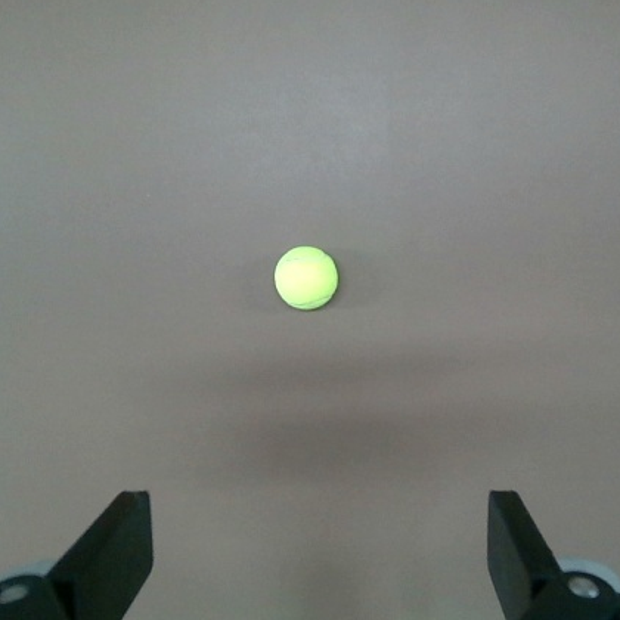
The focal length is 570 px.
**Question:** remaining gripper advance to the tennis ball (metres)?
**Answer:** ~0.431 m

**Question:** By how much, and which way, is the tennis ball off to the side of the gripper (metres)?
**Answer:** 0.043 m left

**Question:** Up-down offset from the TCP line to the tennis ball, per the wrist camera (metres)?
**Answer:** 0.030 m up

